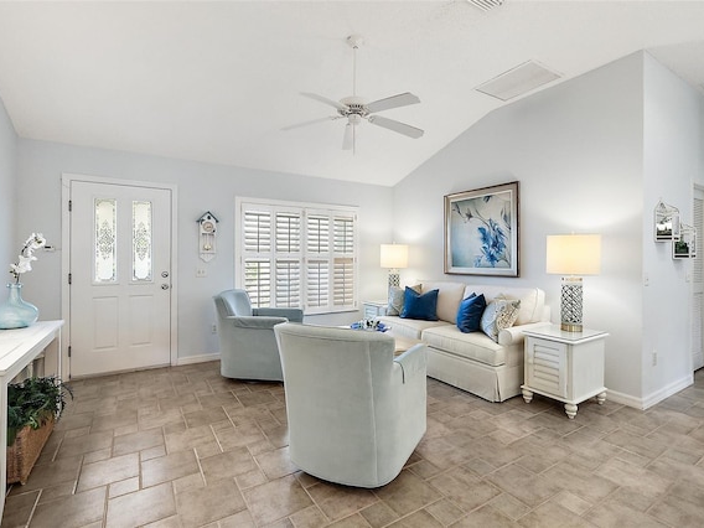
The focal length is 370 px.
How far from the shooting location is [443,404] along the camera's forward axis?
3.35m

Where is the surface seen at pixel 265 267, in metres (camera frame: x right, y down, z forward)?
(-1.16, 0.04, 5.02)

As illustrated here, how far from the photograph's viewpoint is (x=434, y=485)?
2.15 metres

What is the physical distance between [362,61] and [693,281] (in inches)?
164

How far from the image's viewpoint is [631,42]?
10.3 feet

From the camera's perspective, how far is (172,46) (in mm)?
2889

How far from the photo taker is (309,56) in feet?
10.3

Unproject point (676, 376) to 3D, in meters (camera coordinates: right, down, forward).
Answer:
(3.15, 1.09, 3.65)

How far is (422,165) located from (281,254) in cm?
246

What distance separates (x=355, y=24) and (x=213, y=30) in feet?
3.46

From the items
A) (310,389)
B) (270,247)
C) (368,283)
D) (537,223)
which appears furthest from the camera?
(368,283)

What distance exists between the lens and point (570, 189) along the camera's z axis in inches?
148

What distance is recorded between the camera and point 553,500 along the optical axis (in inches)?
79.4

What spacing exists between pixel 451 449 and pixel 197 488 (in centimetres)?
161

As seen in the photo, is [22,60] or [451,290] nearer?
[22,60]

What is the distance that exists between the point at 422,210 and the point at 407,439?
12.9 ft

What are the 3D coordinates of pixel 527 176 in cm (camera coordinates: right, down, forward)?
(194, -97, 416)

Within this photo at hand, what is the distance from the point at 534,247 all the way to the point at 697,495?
8.28 feet

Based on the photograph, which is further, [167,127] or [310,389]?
[167,127]

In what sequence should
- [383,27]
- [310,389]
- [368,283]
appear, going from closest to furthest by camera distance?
[310,389], [383,27], [368,283]

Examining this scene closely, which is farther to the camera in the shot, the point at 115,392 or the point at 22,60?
the point at 115,392

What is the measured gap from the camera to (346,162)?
5175 mm

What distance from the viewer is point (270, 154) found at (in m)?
4.66
